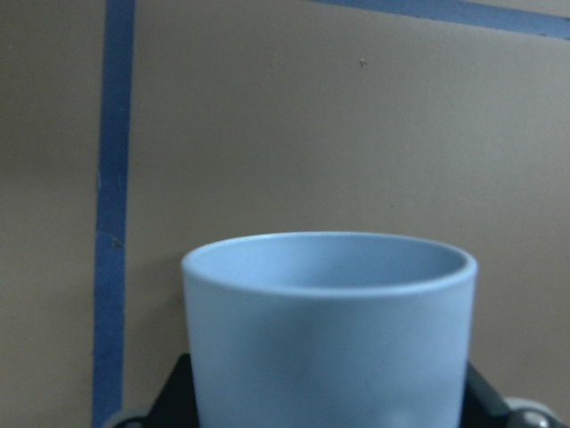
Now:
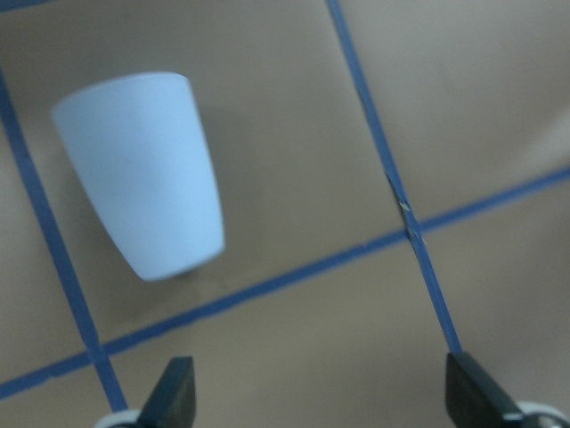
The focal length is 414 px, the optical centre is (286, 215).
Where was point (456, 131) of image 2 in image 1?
out of view
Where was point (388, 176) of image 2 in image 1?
out of view
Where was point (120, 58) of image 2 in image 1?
[331, 137]
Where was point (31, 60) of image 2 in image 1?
[192, 84]
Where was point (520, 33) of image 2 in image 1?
out of view
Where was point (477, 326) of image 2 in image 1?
out of view
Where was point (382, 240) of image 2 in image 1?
out of view
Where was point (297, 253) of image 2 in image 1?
out of view
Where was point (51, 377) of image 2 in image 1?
out of view
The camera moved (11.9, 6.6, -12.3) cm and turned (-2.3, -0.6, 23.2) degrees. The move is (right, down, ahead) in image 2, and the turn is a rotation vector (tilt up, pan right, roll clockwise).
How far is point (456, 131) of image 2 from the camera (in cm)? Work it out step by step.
Same point in image 1: out of view, so can't triangulate
Depth ≈ 33.2 cm
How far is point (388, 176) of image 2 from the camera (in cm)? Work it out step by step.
Same point in image 1: out of view, so can't triangulate
Depth ≈ 31.8 cm
